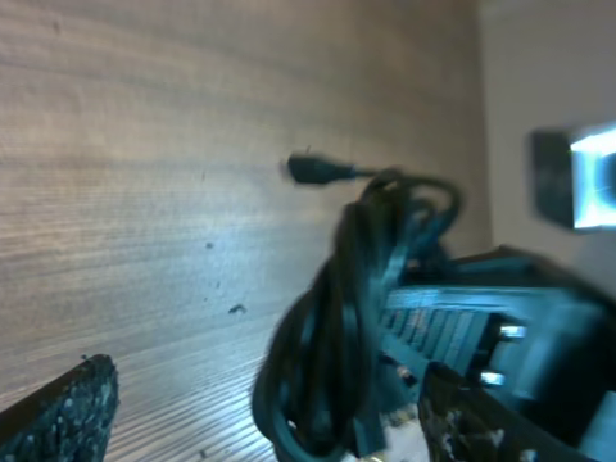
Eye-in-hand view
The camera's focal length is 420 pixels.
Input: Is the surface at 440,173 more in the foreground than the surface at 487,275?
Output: no
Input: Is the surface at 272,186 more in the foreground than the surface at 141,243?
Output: no
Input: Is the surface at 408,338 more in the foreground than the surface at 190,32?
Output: yes
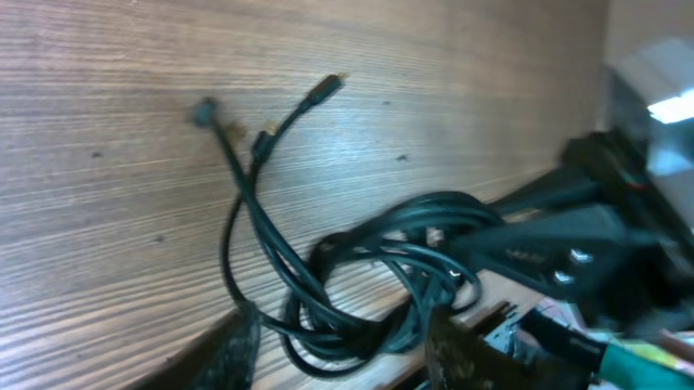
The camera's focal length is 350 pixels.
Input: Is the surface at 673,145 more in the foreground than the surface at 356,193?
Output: yes
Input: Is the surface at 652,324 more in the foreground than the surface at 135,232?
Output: yes
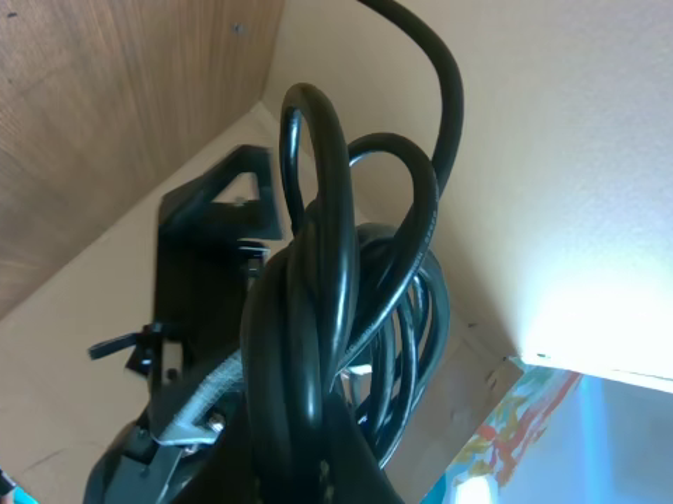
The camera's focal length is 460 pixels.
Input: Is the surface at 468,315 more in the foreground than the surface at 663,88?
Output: no
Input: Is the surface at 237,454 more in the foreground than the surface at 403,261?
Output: yes
